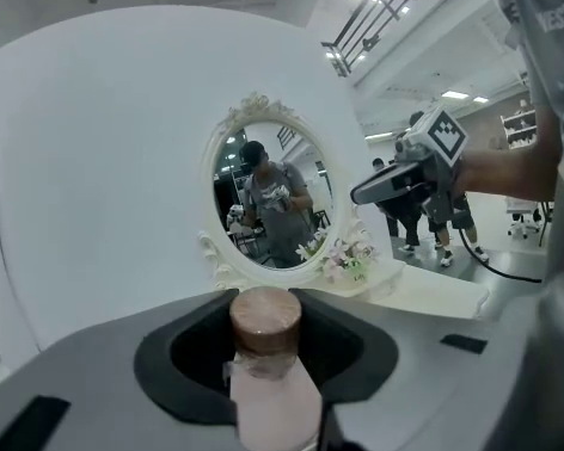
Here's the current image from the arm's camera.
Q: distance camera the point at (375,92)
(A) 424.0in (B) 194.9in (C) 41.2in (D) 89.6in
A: (D) 89.6in
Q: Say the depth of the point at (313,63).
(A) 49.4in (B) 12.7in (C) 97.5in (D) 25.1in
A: (D) 25.1in
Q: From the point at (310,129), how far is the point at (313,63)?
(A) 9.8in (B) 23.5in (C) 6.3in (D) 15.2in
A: (D) 15.2in
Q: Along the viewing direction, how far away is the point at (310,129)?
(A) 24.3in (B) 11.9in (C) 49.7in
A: (A) 24.3in
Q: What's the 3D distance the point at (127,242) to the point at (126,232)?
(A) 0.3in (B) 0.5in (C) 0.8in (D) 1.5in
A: (D) 1.5in
